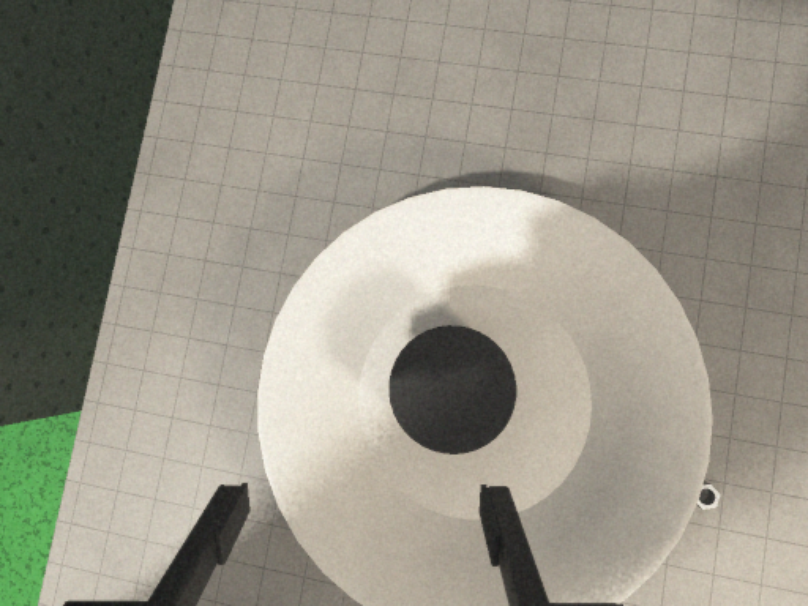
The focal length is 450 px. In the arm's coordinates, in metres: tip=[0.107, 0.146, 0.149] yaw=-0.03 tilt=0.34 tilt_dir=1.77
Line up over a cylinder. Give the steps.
Cylinder: at (452, 390)
Where the gripper would land: (393, 436)
Offset right in the picture ~ 0.025 m
Offset up in the picture ~ 0.024 m
Picture right, in the arm's axes = (cos(yaw), sin(yaw)) = (cos(-0.03), sin(-0.03)) = (1.000, -0.030)
Picture up, in the arm's axes = (-sin(yaw), cos(yaw)) = (0.030, 1.000)
Move = offset right * picture right + offset up * picture up = 0.025 * (1.000, -0.030) + 0.024 * (0.030, 1.000) = (0.026, 0.023) m
Goal = tip + move = (0.107, 0.146) + (0.026, 0.023) = (0.133, 0.169) m
Length of the move = sqrt(0.026**2 + 0.023**2) = 0.035 m
Lined up before the move (within 0.02 m)? 0.035 >= 0.02, so no
